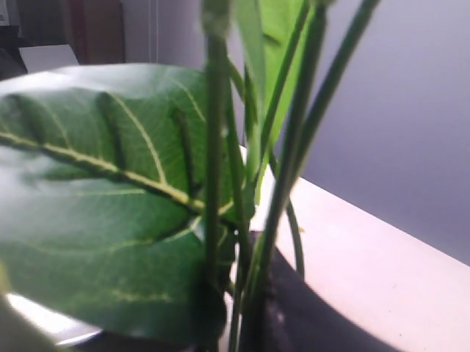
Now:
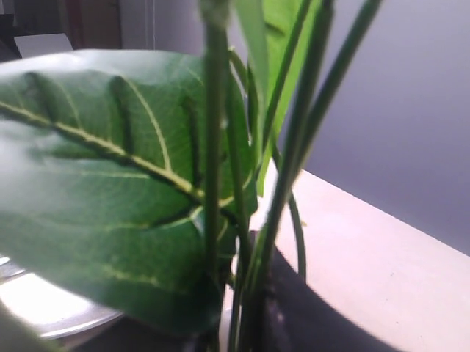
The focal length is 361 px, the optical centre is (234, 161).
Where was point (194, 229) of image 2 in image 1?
[195, 239]
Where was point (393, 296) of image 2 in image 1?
[396, 307]
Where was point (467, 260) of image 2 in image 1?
[469, 270]
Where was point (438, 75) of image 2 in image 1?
[436, 85]
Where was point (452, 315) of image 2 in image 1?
[455, 326]
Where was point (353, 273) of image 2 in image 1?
[355, 284]
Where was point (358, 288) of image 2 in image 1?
[359, 299]
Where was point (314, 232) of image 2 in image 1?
[315, 243]
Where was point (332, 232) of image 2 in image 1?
[333, 243]
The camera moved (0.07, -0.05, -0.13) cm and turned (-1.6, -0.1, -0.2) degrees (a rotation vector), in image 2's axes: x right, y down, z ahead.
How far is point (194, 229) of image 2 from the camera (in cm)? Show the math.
In image 1: (195, 239)
Lens distortion: small
Without the rotation = (195, 239) rotated by (1.6, 0.1, 0.2) degrees = (196, 228)
Parallax in x = 196 - 194 = 2 px, too small to triangulate
Depth by eye ~ 8.5 cm
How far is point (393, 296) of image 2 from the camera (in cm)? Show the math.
In image 1: (396, 307)
Lens distortion: small
Without the rotation = (396, 307) rotated by (1.6, 0.1, 0.2) degrees = (395, 296)
Parallax in x = 395 - 393 = 2 px, too small to triangulate
Depth by eye ~ 40.8 cm
